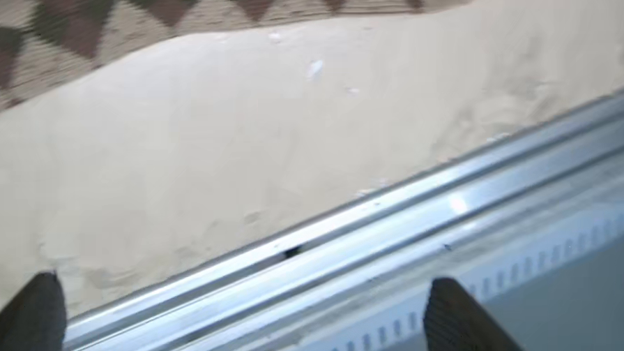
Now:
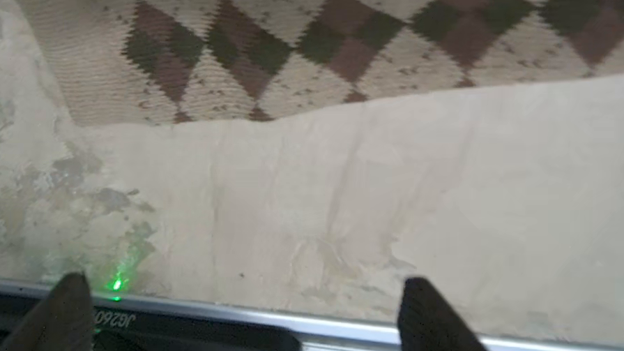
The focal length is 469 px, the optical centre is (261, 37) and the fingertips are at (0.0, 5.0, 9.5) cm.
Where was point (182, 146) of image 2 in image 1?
out of view
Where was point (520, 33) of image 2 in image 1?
[28, 52]
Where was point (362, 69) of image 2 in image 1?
out of view
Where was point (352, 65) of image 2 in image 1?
out of view
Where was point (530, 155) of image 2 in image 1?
[102, 135]
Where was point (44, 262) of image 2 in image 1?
out of view
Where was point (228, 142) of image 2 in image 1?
out of view
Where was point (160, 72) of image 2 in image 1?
out of view
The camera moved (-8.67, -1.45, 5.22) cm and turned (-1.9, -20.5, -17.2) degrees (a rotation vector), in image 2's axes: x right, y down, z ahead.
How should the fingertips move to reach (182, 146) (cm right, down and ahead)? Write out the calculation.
Match in image 1: out of view, so can't triangulate
Depth by eye ≈ 17.1 cm
Right of the camera ≈ -2.9 cm
Down from the camera ≈ 3.7 cm
Offset = (right, down, depth) - fingertips = (-2.9, 3.7, 17.1) - (0.0, 5.0, 9.5) = (-2.9, -1.3, 7.6) cm
Between the fingers? no
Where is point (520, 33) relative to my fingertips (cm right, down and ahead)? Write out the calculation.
Match in image 1: (28, 52)
Lens distortion: small
With the camera's turn undone = (28, 52) rotated by (1.9, 20.5, 17.2) degrees = (217, -3)
Shift in x = 217 - 520 = -303 px
Pixels from centre = 217 - 261 = -44 px
Depth = (focal length × move right - pixels from centre × move ahead) / shift = (469 × (-8.67) - (-44) × 5.22) / (-303) = (-4066.23 - (-229.68)) / (-303) = -3836.55 / (-303) = 12.7 cm
Right of the camera = (x - centre x) × depth / focal length = (520 - 261) × 12.7 / 469 = 7.0 cm
Down from the camera = (y - centre y) × depth / focal length = (33 - 37) × 12.7 / 469 = -0.1 cm
Offset = (right, down, depth) - fingertips = (7.0, -0.1, 12.7) - (0.0, 5.0, 9.5) = (7.0, -5.1, 3.2) cm
Between the fingers? no
